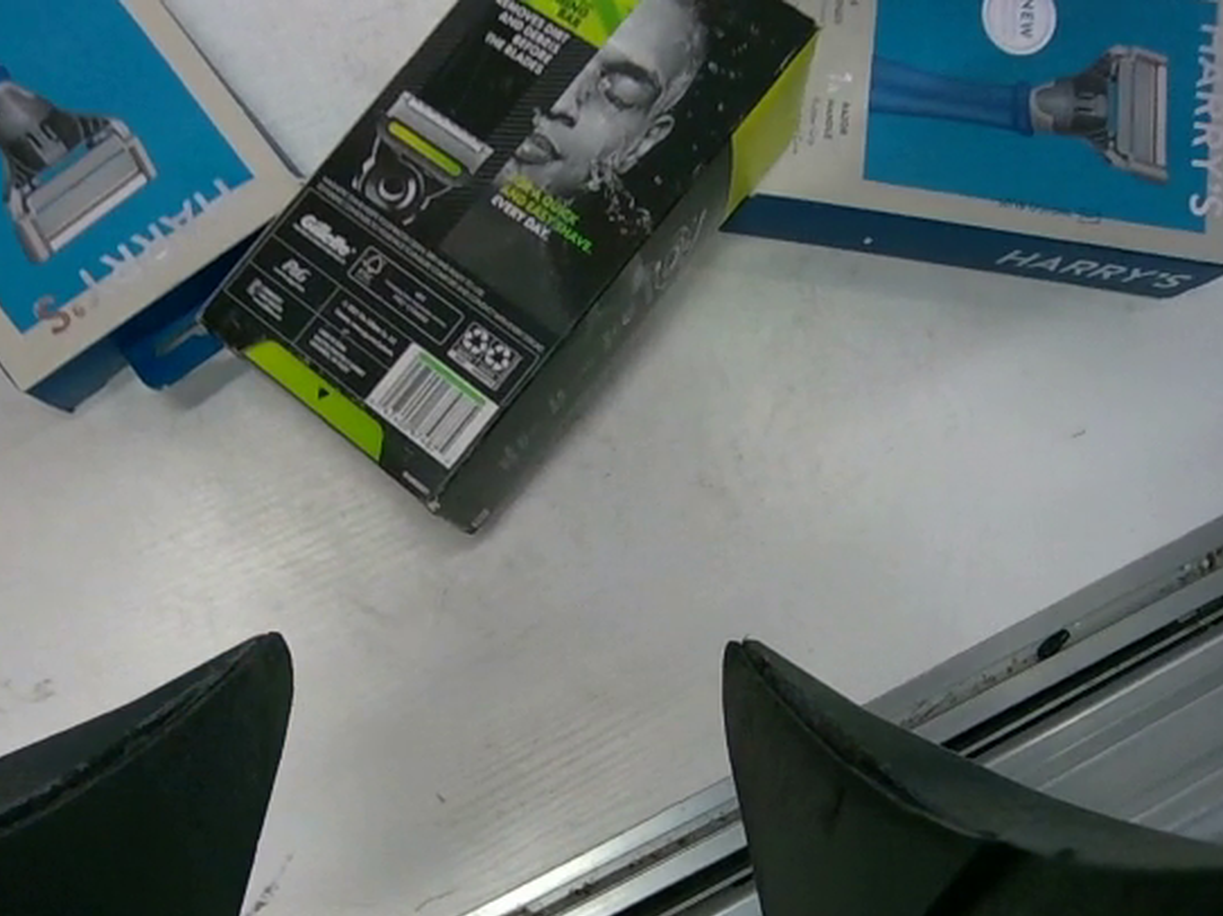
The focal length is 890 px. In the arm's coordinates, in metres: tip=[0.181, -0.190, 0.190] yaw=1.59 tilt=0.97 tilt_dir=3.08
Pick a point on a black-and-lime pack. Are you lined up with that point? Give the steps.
Black-and-lime pack: pixel (450, 283)
Going straight down, the gripper lands at: (473, 635)
Offset right in the image ≈ -0.011 m
Offset up in the image ≈ 0.102 m
Image right, in the arm's axes = (cos(yaw), sin(yaw)) = (cos(1.59), sin(1.59)) = (-0.019, 1.000)
Image up, in the arm's axes = (-sin(yaw), cos(yaw)) = (-1.000, -0.019)
Move = offset right × image right + offset up × image up = -0.011 × (-0.019, 1.000) + 0.102 × (-1.000, -0.019) = (-0.102, -0.013) m
New position = tip + move = (0.181, -0.190) + (-0.102, -0.013) = (0.079, -0.203) m
Length of the move = √((-0.102)² + (-0.013)²) = 0.103 m
Lined up (within 0.02 m)? 0.103 ≥ 0.02, so no
